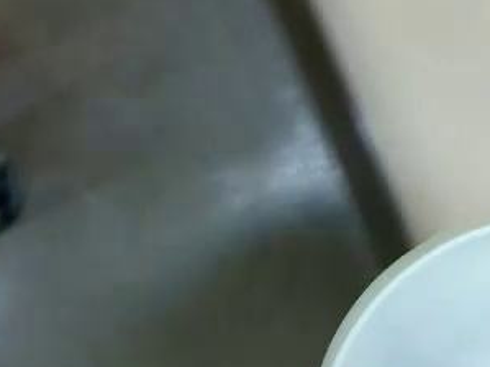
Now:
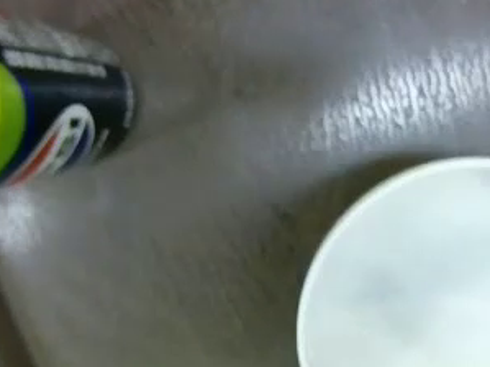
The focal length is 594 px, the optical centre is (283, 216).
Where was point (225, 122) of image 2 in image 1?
[86, 201]
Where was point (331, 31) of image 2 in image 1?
[156, 128]
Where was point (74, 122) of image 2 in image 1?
out of view
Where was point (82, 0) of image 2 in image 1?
out of view
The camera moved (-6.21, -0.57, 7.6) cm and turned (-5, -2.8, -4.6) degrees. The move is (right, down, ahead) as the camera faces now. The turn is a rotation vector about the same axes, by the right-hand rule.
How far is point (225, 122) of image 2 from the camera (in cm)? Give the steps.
Match in image 1: (86, 201)
Lens distortion: too large to triangulate
Depth by eye ≈ 21.6 cm
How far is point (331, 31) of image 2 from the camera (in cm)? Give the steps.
Match in image 1: (156, 128)
Lens distortion: too large to triangulate
Depth by eye ≈ 21.0 cm
